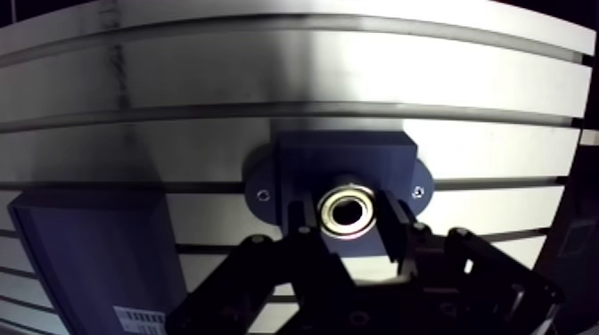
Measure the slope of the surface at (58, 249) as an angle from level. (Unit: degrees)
approximately 2 degrees
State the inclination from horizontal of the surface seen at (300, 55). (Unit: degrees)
approximately 0 degrees
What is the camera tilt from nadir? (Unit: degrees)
approximately 25 degrees
